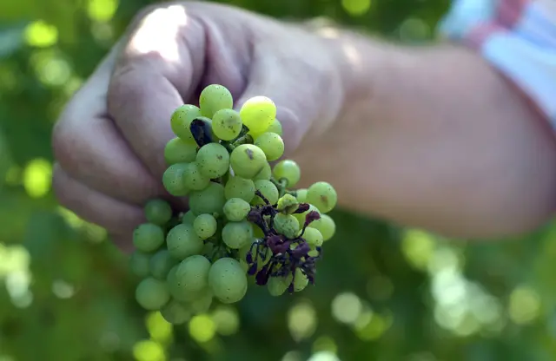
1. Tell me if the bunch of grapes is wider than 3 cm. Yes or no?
yes
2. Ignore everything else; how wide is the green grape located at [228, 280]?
about 1.1 cm
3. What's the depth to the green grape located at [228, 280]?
about 29.3 cm
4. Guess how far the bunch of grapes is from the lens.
about 29.9 cm
